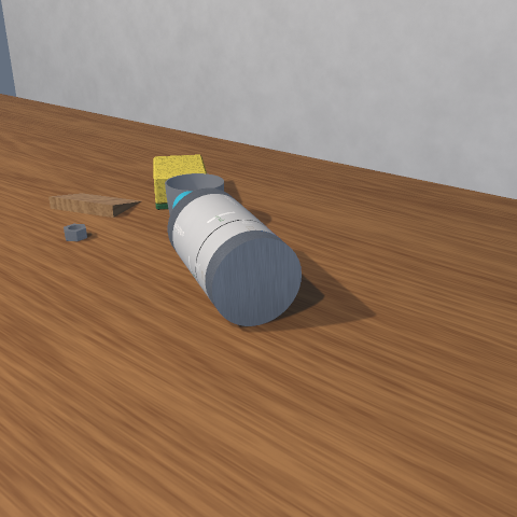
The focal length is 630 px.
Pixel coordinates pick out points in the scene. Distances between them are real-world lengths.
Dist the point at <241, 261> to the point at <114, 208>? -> 268 millimeters.
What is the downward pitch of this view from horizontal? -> 24°.
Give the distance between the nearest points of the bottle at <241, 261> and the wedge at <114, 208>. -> 99 millimeters.
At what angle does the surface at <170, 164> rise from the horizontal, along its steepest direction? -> 0°.
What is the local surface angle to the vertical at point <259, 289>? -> 0°.
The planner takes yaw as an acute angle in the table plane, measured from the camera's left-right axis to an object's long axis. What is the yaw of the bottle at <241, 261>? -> 68°.
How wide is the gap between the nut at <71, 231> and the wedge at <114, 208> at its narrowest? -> 48 millimeters.
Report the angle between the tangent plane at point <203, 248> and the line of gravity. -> 31°.
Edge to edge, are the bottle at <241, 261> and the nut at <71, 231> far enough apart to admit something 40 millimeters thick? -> Yes.
